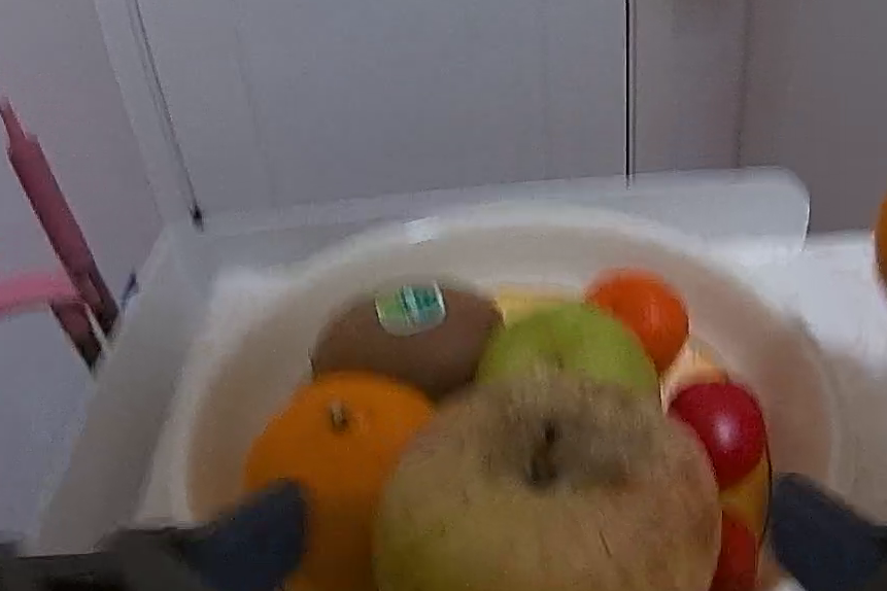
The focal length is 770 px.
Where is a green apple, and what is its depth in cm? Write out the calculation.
Location: (570, 346)
Edge pixels: (492, 337), (644, 352)
Size in pixels = sqrt((644 - 492)^2 + (352 - 337)^2) = 153 px
Actual size ≈ 4.2 cm
Distance from the camera = focal length * actual size / size in pixels = 770 * 4.2 / 153 = 21.1 cm
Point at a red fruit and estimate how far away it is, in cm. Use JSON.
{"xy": [724, 428], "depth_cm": 21.3}
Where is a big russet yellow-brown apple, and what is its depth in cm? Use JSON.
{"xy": [549, 531], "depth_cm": 12.5}
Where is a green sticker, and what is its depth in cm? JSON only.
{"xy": [411, 306], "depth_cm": 23.8}
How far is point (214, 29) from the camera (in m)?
1.040
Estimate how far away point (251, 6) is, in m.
1.027
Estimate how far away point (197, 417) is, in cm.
21.7
